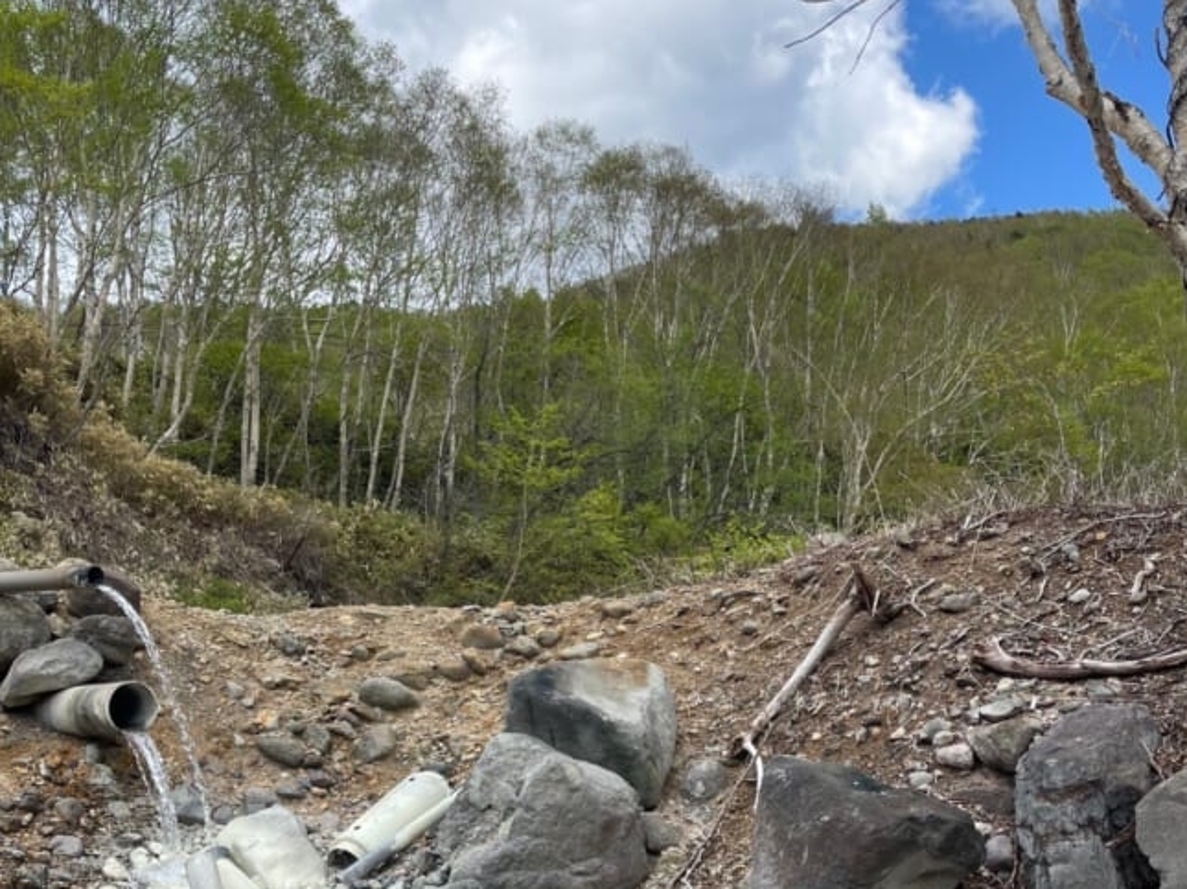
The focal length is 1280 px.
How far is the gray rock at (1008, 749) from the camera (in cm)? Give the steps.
Edge pixels: (968, 731), (1042, 731)
Real size ≈ 35.3 cm
Apparent size = 1042 − 968 = 74 px
Distance from the camera = focal length × real size / apparent size = 1280 × 35.3 / 74 = 610.6 cm
